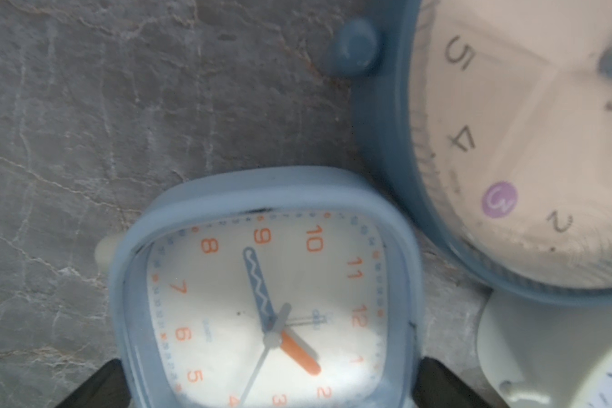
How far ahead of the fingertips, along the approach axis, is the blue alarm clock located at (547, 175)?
18 millimeters.
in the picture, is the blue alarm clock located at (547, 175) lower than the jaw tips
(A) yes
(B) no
(B) no
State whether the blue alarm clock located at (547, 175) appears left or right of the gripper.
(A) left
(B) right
(B) right
